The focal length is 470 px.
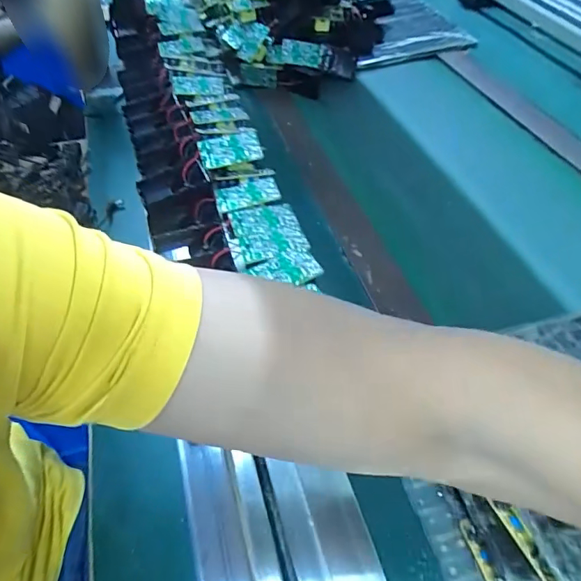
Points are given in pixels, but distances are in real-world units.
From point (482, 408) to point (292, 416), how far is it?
7.5 centimetres

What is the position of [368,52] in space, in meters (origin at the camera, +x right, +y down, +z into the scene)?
(0.134, -0.411, 0.819)

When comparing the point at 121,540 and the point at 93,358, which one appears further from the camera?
the point at 121,540

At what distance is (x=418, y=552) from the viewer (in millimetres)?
345

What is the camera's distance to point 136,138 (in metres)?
0.576

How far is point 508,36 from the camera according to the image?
2.747 ft

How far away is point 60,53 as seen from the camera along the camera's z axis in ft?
2.789

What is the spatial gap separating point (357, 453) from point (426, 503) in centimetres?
20.6

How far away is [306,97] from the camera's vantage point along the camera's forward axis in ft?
2.626

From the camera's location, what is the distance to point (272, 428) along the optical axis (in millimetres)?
185

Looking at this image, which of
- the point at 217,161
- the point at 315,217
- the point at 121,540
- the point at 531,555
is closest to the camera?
the point at 531,555

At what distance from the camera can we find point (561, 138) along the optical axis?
0.797m

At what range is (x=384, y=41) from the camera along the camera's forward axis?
34.23 inches

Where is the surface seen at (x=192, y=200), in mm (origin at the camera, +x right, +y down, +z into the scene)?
(-103, -95, 500)

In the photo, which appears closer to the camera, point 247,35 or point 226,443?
point 226,443

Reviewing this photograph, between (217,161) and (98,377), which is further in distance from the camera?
(217,161)

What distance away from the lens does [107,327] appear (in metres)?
0.170

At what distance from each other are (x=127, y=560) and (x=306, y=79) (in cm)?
75.1

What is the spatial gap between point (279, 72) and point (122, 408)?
0.763m

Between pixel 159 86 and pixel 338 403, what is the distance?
0.586 m

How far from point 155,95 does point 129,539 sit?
52.3 cm

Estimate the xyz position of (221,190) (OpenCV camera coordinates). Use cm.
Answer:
(-7.1, -10.4, 49.3)

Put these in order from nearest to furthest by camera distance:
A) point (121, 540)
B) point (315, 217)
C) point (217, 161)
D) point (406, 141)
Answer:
point (121, 540), point (217, 161), point (315, 217), point (406, 141)
